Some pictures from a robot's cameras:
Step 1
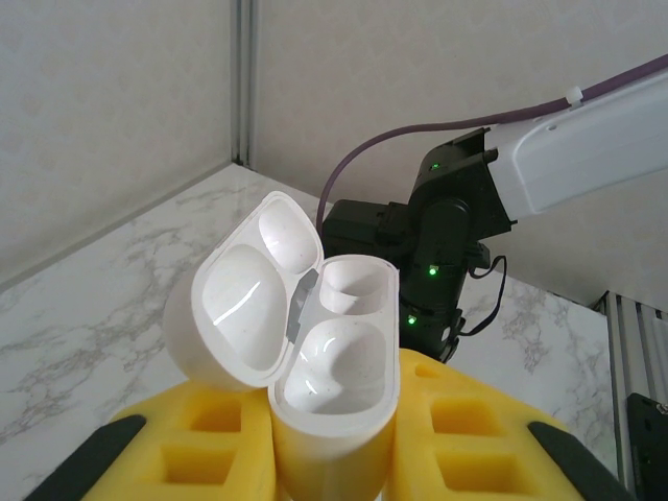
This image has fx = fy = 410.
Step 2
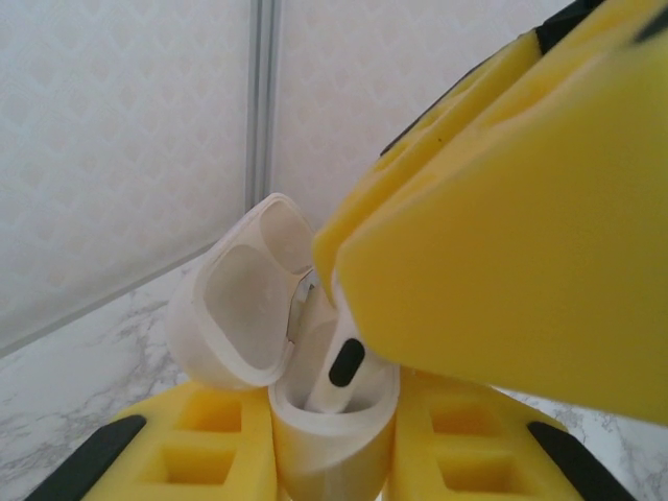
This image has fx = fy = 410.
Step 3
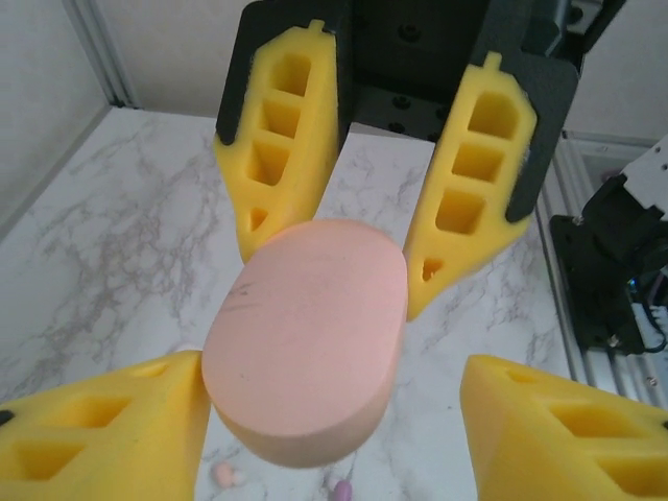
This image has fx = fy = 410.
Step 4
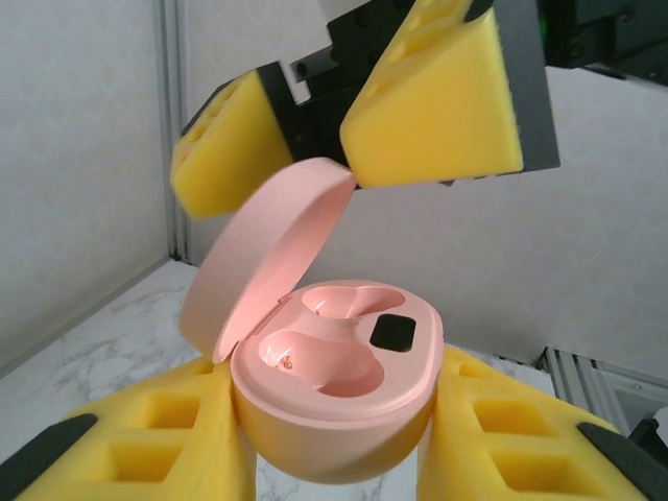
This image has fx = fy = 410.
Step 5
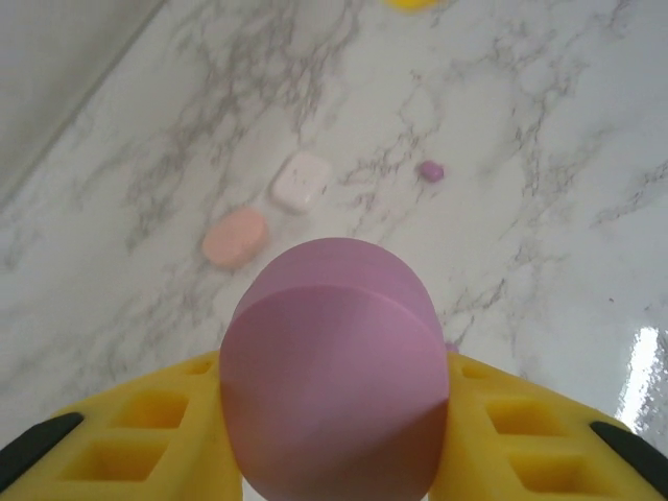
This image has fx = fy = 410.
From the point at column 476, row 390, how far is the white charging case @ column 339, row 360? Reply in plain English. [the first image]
Just about 24 mm.
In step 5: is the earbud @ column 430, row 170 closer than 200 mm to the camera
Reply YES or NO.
NO
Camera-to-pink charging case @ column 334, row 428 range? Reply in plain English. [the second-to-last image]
That's 59 mm.
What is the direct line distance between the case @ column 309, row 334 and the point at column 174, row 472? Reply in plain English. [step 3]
Somewhere around 34 mm.
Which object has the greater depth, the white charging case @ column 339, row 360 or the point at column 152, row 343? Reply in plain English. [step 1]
I think the point at column 152, row 343.
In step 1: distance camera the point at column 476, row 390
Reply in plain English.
Depth: 69 mm.
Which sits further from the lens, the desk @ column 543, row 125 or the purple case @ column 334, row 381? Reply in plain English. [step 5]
My answer is the desk.
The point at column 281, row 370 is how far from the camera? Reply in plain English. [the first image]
Around 69 mm.
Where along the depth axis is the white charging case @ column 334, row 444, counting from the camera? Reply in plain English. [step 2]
Looks like 58 mm.
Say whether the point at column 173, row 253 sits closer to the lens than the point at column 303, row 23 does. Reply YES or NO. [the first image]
YES
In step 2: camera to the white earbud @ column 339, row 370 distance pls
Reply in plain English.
Close to 63 mm.
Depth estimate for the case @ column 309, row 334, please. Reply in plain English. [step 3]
81 mm from the camera.
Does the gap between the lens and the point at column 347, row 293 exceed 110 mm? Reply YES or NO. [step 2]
NO
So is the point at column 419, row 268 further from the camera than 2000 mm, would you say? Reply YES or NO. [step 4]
NO
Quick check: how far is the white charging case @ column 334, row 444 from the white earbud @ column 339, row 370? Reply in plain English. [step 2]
11 mm or so.
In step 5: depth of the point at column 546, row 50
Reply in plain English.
It's roughly 402 mm from the lens.
